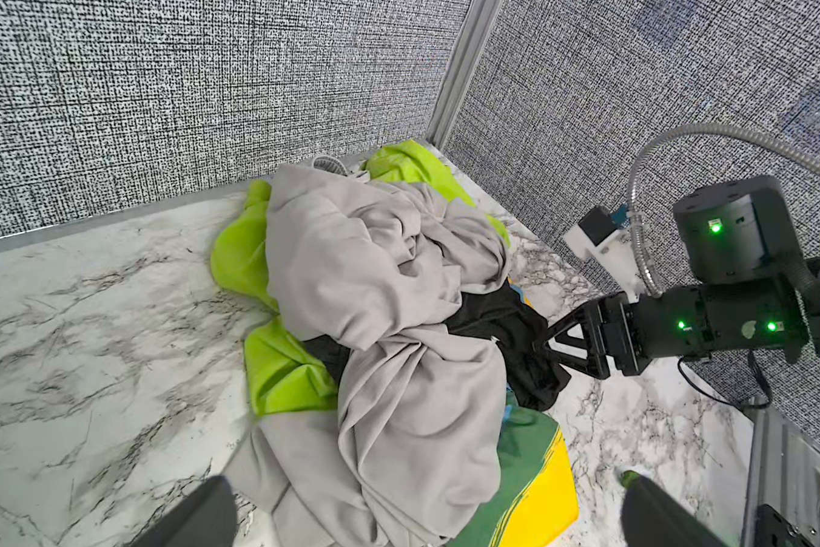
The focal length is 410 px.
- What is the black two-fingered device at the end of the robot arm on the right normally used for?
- Gripping and picking things up
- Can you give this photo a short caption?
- A black robot arm reaches toward a heap of crumpled fabric on a marble-patterned surface.
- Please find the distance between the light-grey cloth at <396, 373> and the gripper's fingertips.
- ~232 mm.
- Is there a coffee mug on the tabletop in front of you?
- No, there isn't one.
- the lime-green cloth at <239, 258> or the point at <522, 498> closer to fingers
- The point at <522, 498>.
